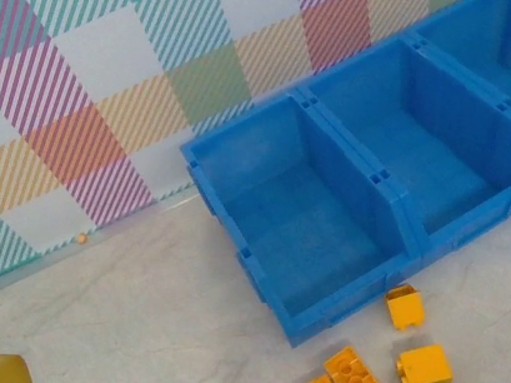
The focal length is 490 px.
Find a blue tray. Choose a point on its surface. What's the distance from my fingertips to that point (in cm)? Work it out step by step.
Where the fingertips would meet: at (275, 380), depth ~ 9.3 cm
Blue tray: at (376, 167), depth ~ 47.6 cm
Forward = object depth - fingertip depth = 47.6 - 9.3 = 38.3 cm
Right of the fingertips ~ 10.1 cm
Down from the fingertips ~ -6.2 cm
Distance = sqrt(forward**2 + right**2 + down**2) = sqrt(38.3**2 + 10.1**2 + (-6.2)**2) = 40.1 cm
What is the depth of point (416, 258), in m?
0.473
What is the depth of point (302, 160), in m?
0.641
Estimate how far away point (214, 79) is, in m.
0.596
